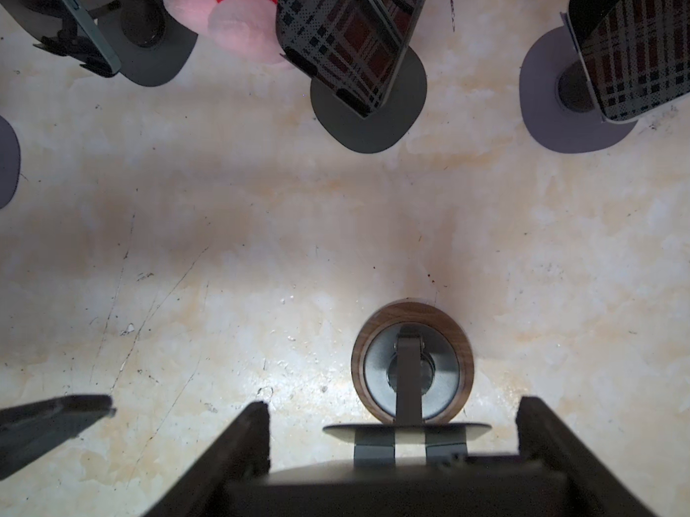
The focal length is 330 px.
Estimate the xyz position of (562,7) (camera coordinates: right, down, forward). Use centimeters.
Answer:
(14.9, -16.3, 19.9)

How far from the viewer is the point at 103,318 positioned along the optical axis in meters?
0.321

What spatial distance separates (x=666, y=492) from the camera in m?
0.220

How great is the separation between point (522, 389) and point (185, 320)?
275 mm

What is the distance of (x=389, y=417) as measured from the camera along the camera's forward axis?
25.6 centimetres

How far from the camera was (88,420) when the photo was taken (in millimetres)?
118

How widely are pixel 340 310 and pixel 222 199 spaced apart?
12.6 centimetres

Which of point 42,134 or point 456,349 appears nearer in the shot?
point 456,349

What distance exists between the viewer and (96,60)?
23.3cm

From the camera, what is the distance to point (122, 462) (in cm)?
33.4

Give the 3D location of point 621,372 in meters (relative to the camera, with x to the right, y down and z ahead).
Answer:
(0.202, 0.078, 0.218)

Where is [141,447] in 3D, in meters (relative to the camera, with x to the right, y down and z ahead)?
(-0.173, 0.153, 0.327)

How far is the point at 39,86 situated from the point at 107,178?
0.299 ft

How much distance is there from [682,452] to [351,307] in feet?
0.860

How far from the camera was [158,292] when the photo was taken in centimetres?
30.5

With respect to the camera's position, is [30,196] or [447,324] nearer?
[447,324]

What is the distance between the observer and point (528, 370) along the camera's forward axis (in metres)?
0.235

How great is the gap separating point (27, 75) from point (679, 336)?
0.545 meters

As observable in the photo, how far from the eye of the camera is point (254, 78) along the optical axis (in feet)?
0.856

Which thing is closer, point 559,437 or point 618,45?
point 559,437

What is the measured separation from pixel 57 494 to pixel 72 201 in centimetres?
25.0

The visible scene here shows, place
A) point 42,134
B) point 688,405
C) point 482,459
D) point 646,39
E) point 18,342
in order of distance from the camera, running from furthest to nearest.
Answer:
1. point 18,342
2. point 42,134
3. point 688,405
4. point 646,39
5. point 482,459

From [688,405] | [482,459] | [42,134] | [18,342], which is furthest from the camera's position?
[18,342]
